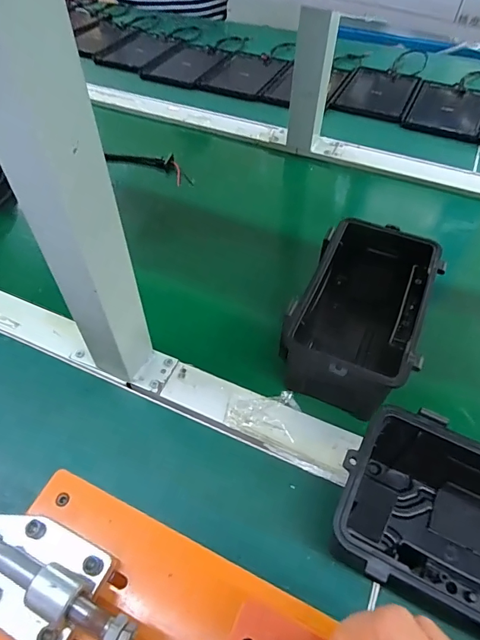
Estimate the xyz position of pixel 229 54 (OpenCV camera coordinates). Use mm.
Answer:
(-22, -520, 836)

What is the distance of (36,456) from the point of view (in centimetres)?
36.3

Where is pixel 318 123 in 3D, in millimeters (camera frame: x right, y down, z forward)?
(111, -279, 608)

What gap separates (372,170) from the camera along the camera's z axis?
631 millimetres

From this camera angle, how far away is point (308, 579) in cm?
30.0

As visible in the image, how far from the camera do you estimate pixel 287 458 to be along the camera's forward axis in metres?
0.354

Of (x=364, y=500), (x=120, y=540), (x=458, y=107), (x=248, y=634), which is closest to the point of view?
(x=248, y=634)

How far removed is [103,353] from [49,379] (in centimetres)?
7.0

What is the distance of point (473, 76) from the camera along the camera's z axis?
766 millimetres

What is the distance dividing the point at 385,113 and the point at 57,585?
736 mm

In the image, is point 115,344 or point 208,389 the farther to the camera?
point 208,389

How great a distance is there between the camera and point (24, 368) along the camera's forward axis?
16.07 inches

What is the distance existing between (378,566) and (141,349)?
253mm

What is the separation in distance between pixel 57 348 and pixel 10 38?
29.5cm

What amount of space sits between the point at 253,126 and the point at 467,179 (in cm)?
32.4

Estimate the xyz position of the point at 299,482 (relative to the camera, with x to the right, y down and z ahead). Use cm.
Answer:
(4.8, 13.1, 34.2)

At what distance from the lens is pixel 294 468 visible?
349 millimetres

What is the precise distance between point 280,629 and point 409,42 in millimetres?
1033

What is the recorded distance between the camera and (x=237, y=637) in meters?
0.201

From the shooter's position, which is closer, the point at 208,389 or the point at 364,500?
the point at 364,500

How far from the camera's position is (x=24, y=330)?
435 millimetres

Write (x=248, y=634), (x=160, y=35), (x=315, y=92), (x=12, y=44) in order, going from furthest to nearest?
(x=160, y=35) > (x=315, y=92) > (x=248, y=634) > (x=12, y=44)

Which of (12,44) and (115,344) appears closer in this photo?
(12,44)
